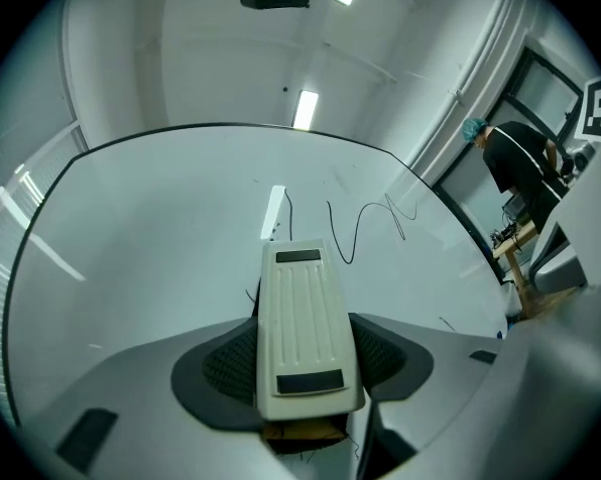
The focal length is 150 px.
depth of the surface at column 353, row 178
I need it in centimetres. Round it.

33 cm

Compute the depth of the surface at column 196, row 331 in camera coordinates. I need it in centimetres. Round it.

10 cm

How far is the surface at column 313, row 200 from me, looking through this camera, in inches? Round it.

9 in

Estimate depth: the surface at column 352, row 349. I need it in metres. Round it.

0.07 m

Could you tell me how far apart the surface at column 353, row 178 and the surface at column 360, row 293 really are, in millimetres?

274 mm

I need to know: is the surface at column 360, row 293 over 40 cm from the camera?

No

